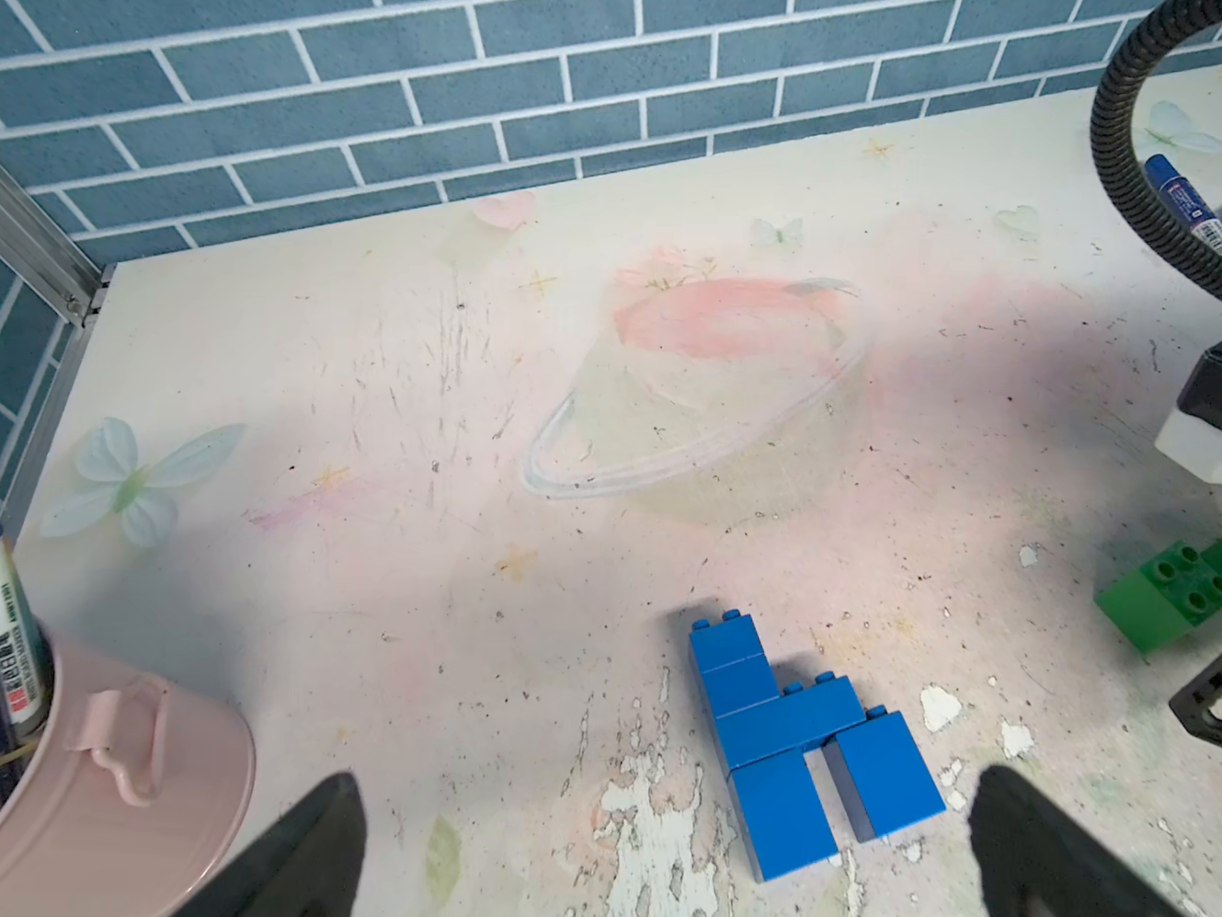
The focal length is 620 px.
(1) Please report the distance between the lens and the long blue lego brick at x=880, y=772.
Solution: 261 millimetres
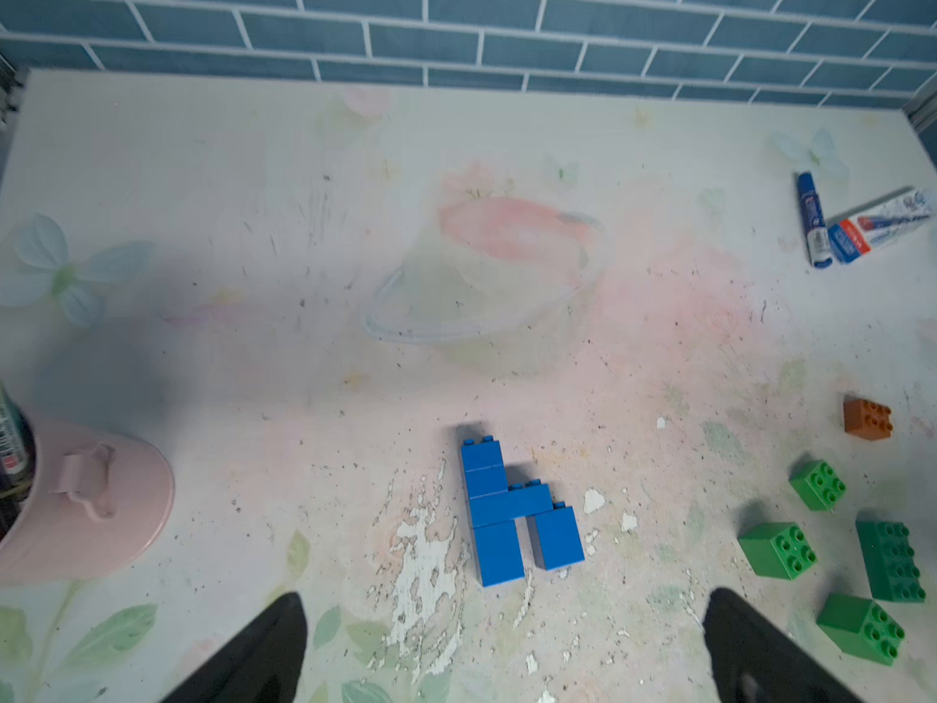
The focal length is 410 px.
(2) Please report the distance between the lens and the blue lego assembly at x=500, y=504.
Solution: 311 millimetres
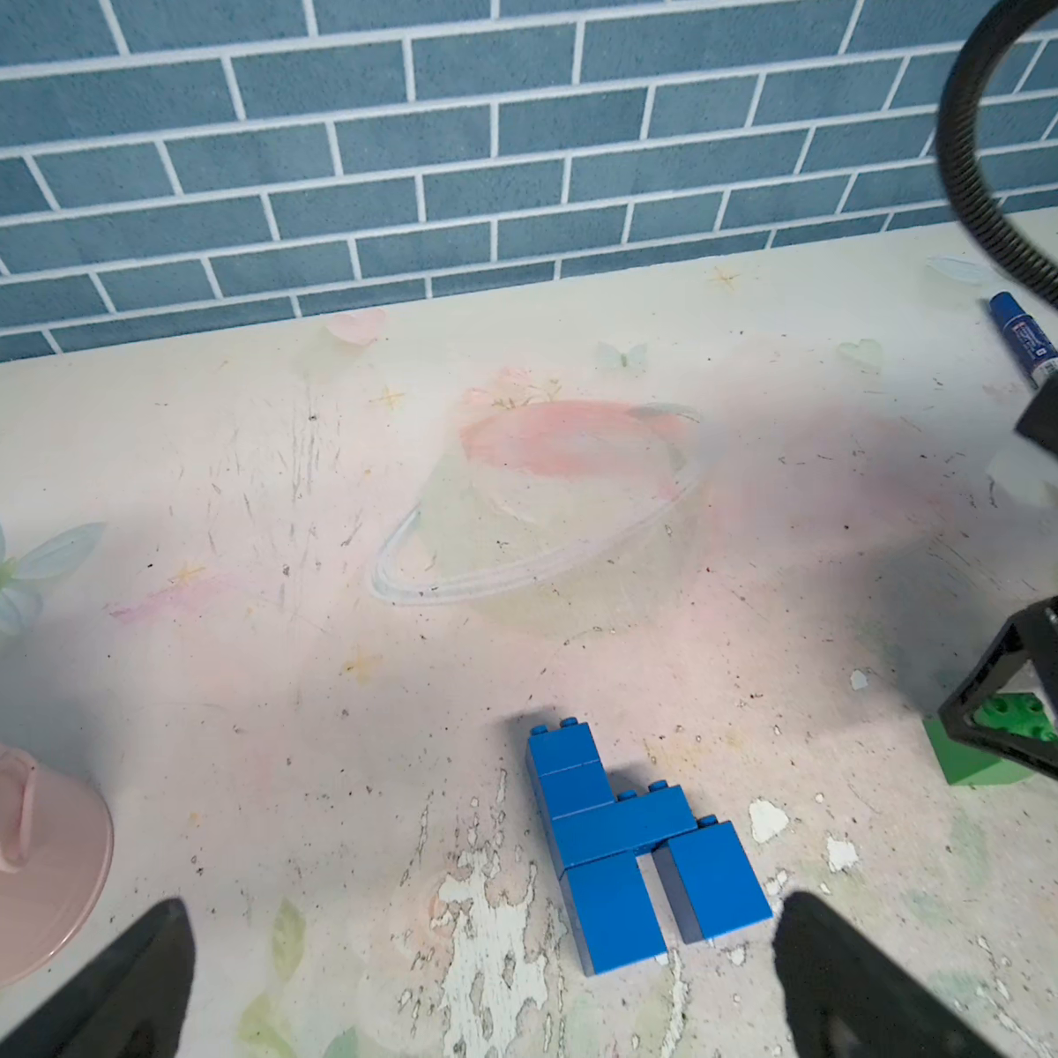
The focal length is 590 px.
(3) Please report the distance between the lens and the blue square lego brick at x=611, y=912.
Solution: 253 millimetres
